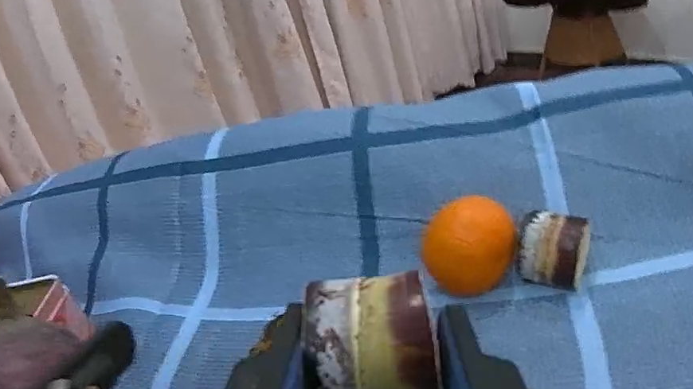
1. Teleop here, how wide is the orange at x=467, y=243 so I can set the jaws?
4 cm.
